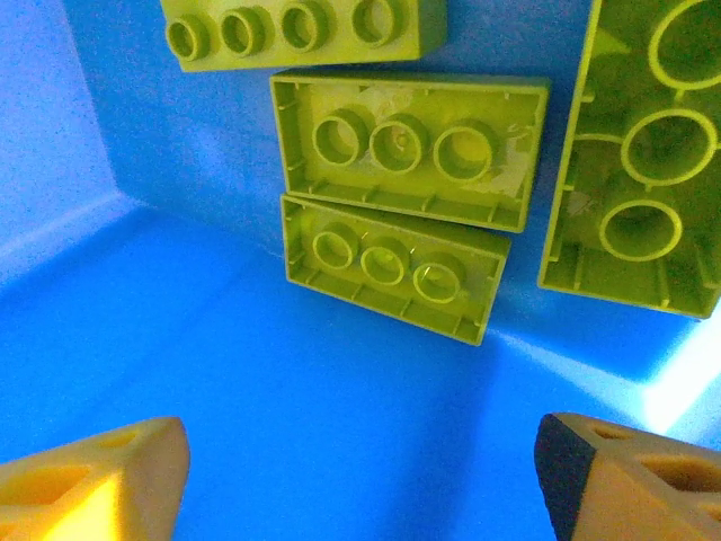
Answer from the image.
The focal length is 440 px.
How far are the fingers' ends from the lime-green lego brick at x=211, y=34? In millimetres, please.
96 millimetres
